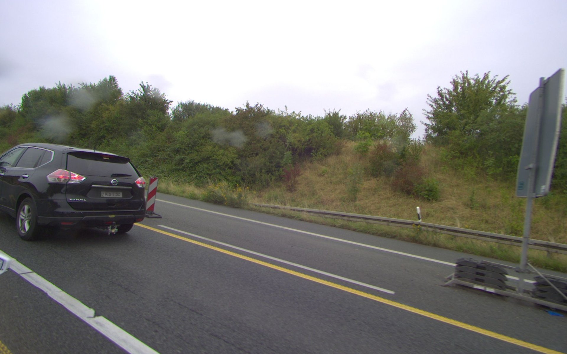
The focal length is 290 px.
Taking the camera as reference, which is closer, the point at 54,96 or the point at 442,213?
the point at 442,213

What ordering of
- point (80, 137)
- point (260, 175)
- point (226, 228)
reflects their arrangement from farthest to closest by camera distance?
point (80, 137) → point (260, 175) → point (226, 228)

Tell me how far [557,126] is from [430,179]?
11737 mm

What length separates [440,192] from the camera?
1633 cm

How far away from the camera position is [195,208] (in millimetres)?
12535

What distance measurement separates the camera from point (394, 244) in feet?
32.0

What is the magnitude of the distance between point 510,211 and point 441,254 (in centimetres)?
801

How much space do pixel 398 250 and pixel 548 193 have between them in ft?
14.6

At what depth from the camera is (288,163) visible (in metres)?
19.2

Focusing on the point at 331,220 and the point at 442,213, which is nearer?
the point at 331,220

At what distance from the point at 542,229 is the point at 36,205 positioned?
682 inches

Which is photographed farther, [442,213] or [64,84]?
[64,84]

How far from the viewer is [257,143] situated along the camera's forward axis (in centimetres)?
2231

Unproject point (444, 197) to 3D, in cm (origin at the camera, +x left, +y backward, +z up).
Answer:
(-864, -1575, -64)

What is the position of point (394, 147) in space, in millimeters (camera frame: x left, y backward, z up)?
(-7351, -19485, 2384)

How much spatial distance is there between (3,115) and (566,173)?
272 ft

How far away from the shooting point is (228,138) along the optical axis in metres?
23.2

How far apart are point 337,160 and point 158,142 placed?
54.4ft

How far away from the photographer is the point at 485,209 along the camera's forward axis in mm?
14574

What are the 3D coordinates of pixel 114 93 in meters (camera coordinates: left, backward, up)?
(22.72, -38.86, 11.81)

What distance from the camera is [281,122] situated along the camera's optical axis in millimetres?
23892

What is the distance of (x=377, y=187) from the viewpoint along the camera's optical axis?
1744 centimetres

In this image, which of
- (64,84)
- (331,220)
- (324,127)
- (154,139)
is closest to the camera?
(331,220)
